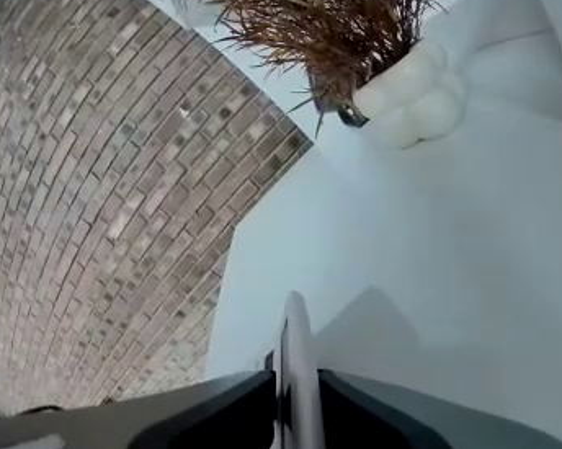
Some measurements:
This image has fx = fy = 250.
> If I'm looking through this camera, how far away is point (209, 116)? Answer in cm. Format: JSON
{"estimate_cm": 80.9}
> At what distance from the camera does point (107, 397) appear? Answer in cm. Format: JSON
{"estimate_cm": 108.2}
> which one is more distant point (502, 191) or point (191, 294)
Format: JSON
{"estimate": "point (191, 294)"}
> depth check: point (294, 167) beyond point (397, 327)? Format: JSON
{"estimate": true}
> does the camera sit more than 10 centimeters from point (334, 237)
Format: JSON
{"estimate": true}
